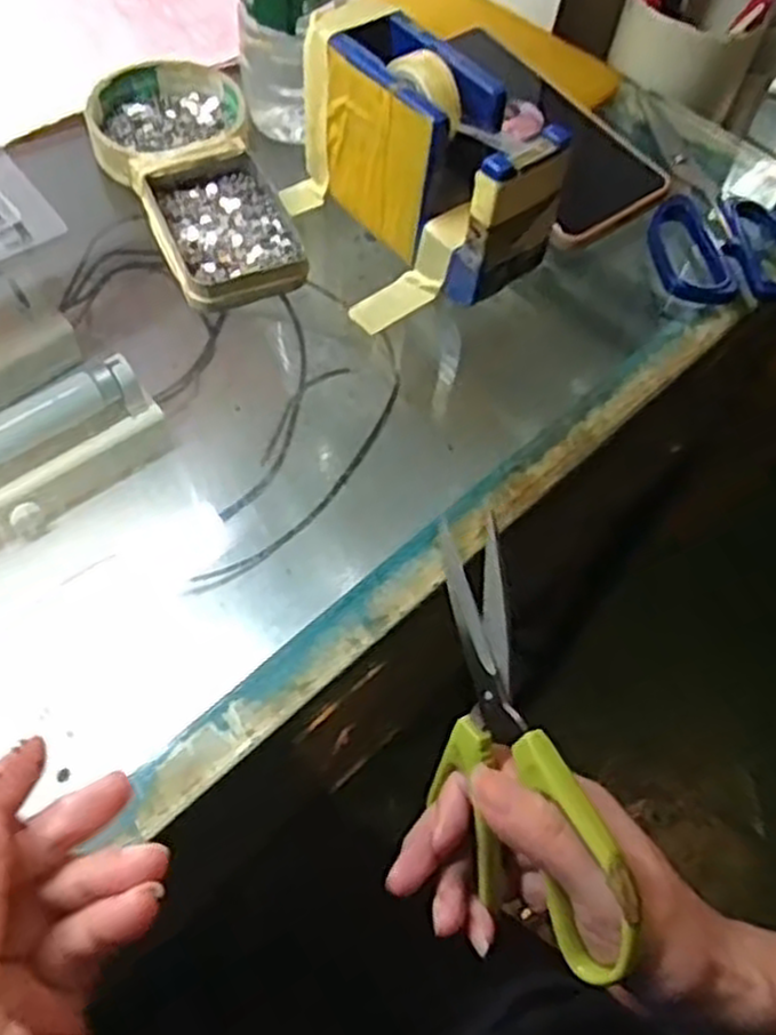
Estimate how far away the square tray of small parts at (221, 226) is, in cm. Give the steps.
Edge pixels: (192, 155), (255, 301)
Physical size parallel to the image plane ≈ 7.9 cm
Size in the image = √((255 - 192)² + (301 - 155)²) = 159 px
Focal length ≈ 870 px
Depth = focal length · physical size / size in the image = 870 · 7.9 / 159 = 43.2 cm
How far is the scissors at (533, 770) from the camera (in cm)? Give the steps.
Edge pixels: (440, 521), (619, 983)
Physical size parallel to the image plane ≈ 17.9 cm
Size in the image = √((619 - 440)² + (983 - 521)²) = 495 px
Depth = focal length · physical size / size in the image = 870 · 17.9 / 495 = 31.5 cm
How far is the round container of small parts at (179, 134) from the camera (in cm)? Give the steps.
Edge pixels: (91, 147), (236, 84)
Physical size parallel to the image plane ≈ 8.5 cm
Size in the image = √((236 - 91)² + (147 - 84)²) = 158 px
Depth = focal length · physical size / size in the image = 870 · 8.5 / 158 = 46.8 cm
